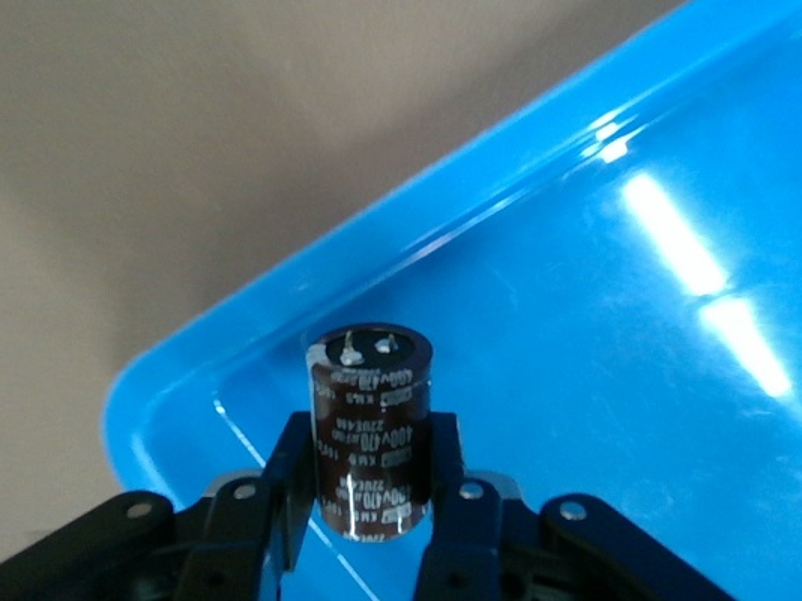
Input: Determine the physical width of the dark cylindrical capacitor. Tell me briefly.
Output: 2.8cm
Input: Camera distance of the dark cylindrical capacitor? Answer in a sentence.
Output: It's 13.1cm away.
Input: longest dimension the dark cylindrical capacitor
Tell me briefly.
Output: Looks like 5.2cm.
